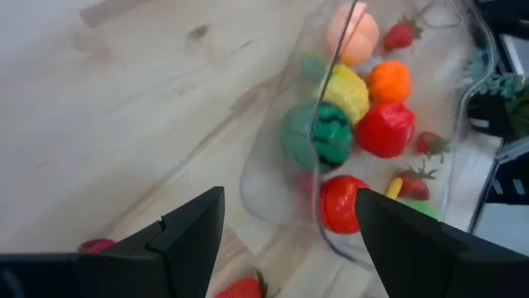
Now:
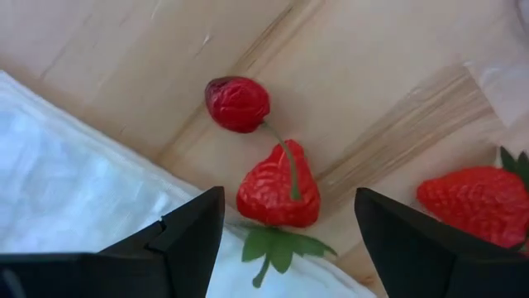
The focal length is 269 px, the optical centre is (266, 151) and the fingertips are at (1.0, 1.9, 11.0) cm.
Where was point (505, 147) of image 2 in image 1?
[256, 267]
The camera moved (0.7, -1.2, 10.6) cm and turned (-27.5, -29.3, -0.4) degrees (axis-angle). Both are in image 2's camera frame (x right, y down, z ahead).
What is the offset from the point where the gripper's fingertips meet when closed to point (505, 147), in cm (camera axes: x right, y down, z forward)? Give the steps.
Match in image 1: (256, 267)
Lens distortion: small
Corrected for the turn = (256, 267) rotated by (27.5, 29.3, 0.4) degrees = (401, 134)
Disparity in x = 401 - 505 = -104 px
Pixels from centre = 401 - 266 = 135 px
Depth = (focal length × move right - pixels from centre × move ahead) / disparity = (269 × 0.7 - 135 × 10.6) / (-104) = (188.3 - 1431) / (-104) = -1242.7 / (-104) = 11.9 cm
Right of the camera = (x - centre x) × depth / focal length = (505 - 266) × 11.9 / 269 = 10.6 cm
Down from the camera = (y - centre y) × depth / focal length = (147 - 151) × 11.9 / 269 = -0.2 cm
From the fingertips = (right, down, depth) - fingertips = (10.6, -0.2, 11.9) - (1.0, 1.9, 11.0) = (9.6, -2.1, 0.9) cm
Would closing now pinch that exact spot? no
